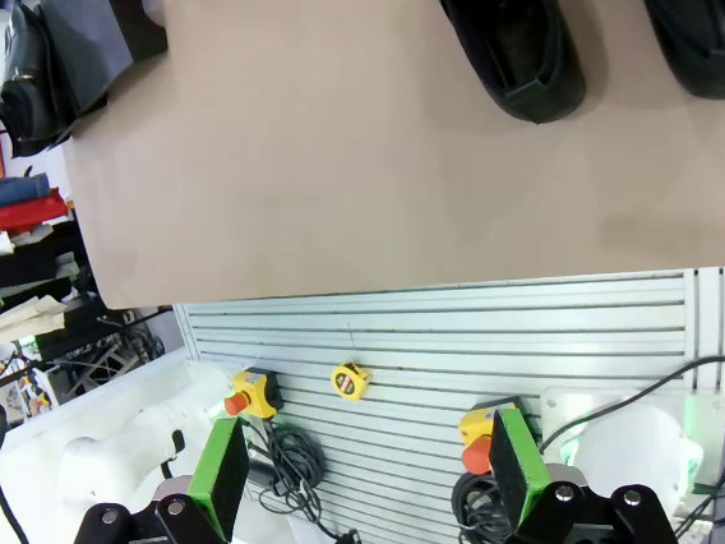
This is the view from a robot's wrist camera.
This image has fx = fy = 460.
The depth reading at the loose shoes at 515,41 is 11.5 in.
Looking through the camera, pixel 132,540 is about 3.4 in away.
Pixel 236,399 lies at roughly 32.4 in from the camera.
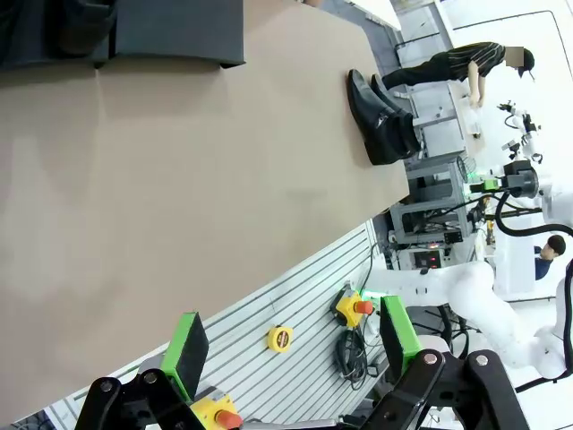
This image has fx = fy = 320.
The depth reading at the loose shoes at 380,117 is 31.0 in.
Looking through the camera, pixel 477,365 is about 3.4 in away.
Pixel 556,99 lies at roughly 92.6 in from the camera.
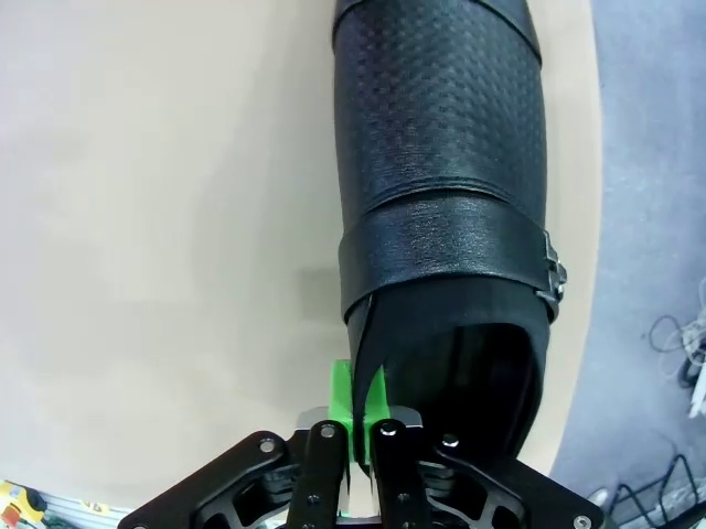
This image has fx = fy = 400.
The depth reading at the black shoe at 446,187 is 4.2 in.
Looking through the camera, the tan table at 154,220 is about 7.3 in away.
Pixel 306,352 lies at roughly 8.6 in from the camera.
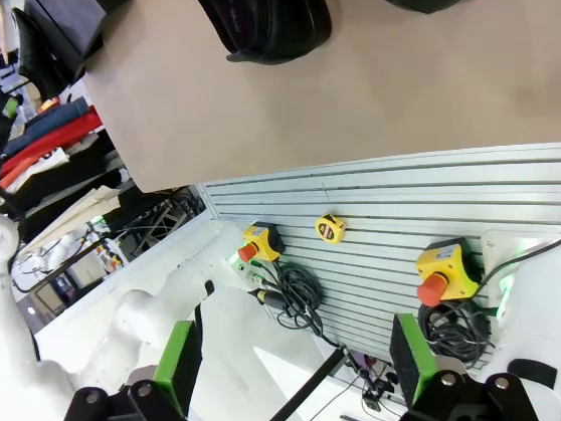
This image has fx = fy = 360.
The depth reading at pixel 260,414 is 52.2 in.
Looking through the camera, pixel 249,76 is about 17.8 in away.
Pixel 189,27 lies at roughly 18.7 in from the camera.
